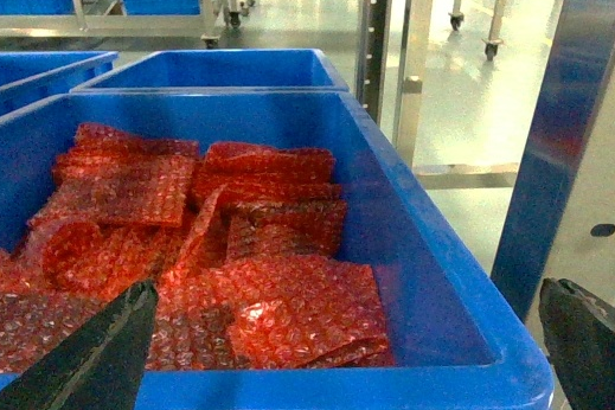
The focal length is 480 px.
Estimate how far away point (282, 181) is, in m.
0.488
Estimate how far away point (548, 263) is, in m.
0.255
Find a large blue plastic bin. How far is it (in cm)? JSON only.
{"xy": [224, 70], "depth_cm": 99.9}
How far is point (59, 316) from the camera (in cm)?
27.5
